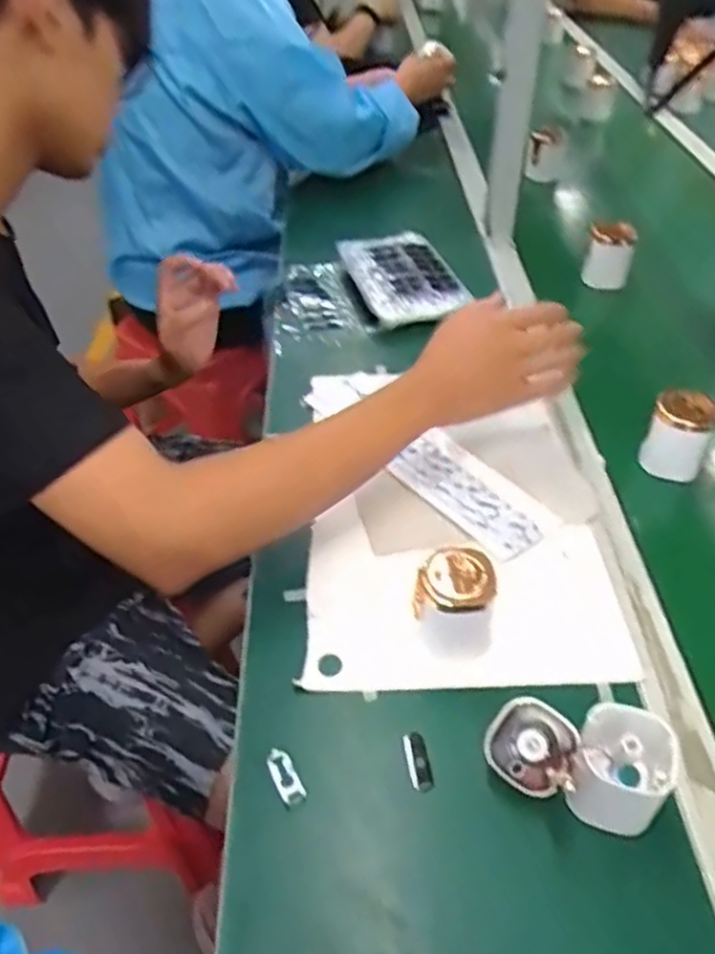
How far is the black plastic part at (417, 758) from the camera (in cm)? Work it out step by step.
Edge pixels: (411, 731), (425, 792)
Real size ≈ 4.3 cm
Size in the image = √((425 − 411)² + (792 − 731)²) = 63 px
Focal length ≈ 730 px
Distance = focal length × real size ÷ size in the image = 730 × 4.3 ÷ 63 = 49.8 cm
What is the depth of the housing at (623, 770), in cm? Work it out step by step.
Edge pixels: (643, 709), (608, 833)
Real size ≈ 8.2 cm
Size in the image = √((643 − 608)² + (833 − 709)²) = 129 px
Distance = focal length × real size ÷ size in the image = 730 × 8.2 ÷ 129 = 46.4 cm
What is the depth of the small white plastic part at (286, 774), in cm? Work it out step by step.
Edge pixels: (271, 749), (298, 805)
Real size ≈ 4.2 cm
Size in the image = √((298 − 271)² + (805 − 749)²) = 62 px
Distance = focal length × real size ÷ size in the image = 730 × 4.2 ÷ 62 = 49.5 cm
